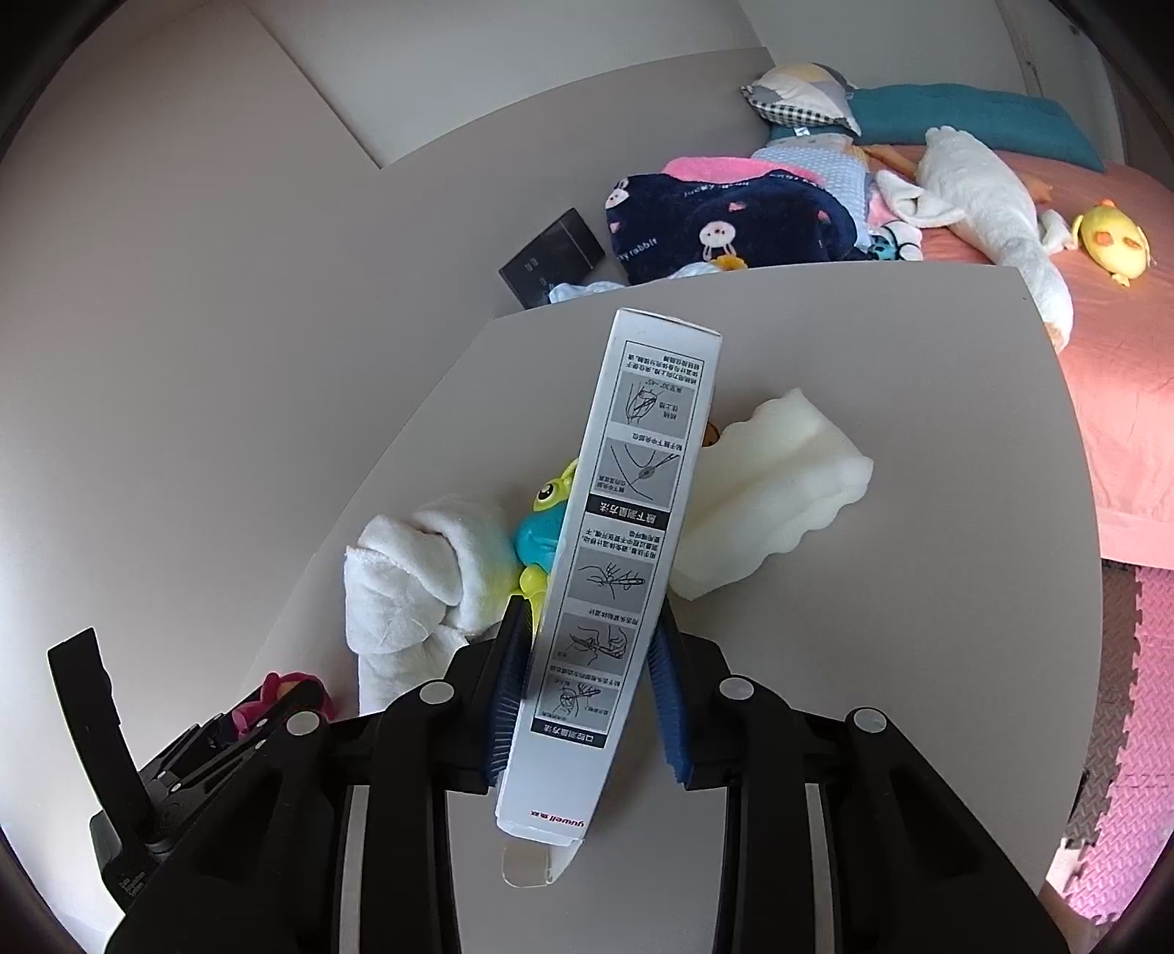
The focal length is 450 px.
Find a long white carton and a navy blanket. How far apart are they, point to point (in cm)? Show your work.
Long white carton: pixel (650, 409), depth ≈ 9.9 cm
Navy blanket: pixel (666, 223), depth ≈ 46.3 cm
Difference across the image ≈ 31.2 cm
Depth difference = 46.3 − 9.9 = 36.4 cm
Total distance = √(difference across the image² + depth difference²) = √(31.2² + 36.4²) = 47.9 cm
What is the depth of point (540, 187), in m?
0.48
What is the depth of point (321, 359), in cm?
33.6
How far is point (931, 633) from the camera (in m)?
0.11
